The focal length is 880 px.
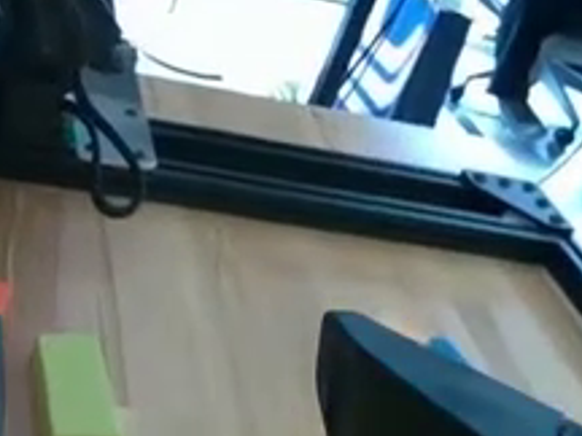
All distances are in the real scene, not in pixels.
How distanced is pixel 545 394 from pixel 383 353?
1.484 feet

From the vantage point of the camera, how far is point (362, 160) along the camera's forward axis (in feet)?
2.12

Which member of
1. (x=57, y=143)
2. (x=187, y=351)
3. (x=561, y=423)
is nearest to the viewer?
(x=561, y=423)

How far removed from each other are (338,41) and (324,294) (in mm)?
2199

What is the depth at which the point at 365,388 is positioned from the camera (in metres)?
0.10

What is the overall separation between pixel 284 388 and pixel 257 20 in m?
2.98

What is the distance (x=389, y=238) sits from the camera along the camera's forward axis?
0.60 metres

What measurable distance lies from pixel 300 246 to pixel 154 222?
9.4 centimetres

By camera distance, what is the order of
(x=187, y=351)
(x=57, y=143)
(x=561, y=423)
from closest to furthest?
(x=561, y=423)
(x=187, y=351)
(x=57, y=143)

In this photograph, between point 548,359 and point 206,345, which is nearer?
point 206,345

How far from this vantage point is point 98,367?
38.4cm

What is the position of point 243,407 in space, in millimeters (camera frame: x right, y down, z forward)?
(-23, 90, 422)

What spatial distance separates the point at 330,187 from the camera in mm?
629

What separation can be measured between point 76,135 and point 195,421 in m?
0.21

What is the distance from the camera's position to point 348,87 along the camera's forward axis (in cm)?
278.6

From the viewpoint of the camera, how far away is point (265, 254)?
537 mm

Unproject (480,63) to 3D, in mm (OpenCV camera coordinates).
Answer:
(656, -557, 3359)

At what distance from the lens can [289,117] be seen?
2.306 ft

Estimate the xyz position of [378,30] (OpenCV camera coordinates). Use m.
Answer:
(0.249, -0.563, 2.746)

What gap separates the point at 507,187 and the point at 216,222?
0.789 ft

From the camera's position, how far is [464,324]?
21.66 inches
